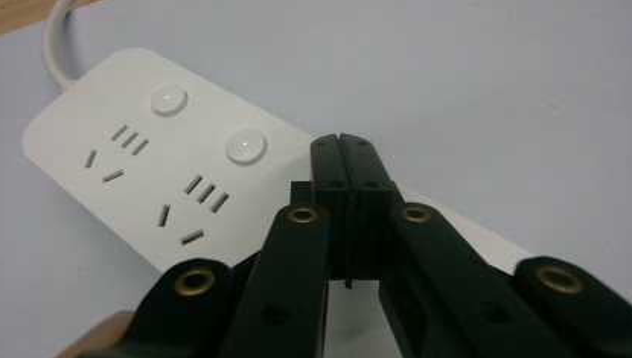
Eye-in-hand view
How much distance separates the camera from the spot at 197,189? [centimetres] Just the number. 11.4
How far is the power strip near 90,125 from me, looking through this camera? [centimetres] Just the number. 13.2
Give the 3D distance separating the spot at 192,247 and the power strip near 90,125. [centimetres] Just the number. 7.3
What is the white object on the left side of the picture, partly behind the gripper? It is a power strip with sockets and round buttons.
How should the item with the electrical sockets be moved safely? Unplug it first and lift it by its casing, without pulling on the cord or poking anything into the sockets.
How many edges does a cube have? A cube has twelve edges.
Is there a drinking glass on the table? No, there is no drinking glass in view.
